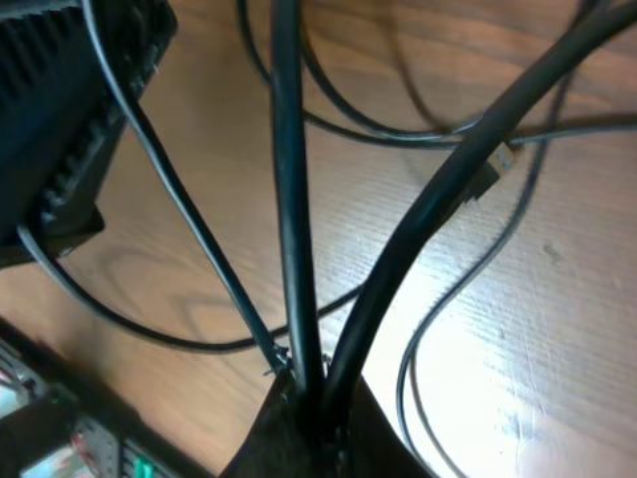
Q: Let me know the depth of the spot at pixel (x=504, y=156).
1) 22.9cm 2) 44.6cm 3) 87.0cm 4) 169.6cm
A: 1)
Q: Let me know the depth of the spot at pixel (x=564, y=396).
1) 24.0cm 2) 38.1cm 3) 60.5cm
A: 1)
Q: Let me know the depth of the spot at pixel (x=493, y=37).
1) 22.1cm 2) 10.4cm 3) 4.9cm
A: 1)
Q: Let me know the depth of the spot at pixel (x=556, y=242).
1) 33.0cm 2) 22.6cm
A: 2)
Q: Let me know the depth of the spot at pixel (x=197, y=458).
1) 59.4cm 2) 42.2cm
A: 2)
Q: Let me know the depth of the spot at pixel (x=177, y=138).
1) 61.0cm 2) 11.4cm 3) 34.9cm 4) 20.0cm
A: 3)
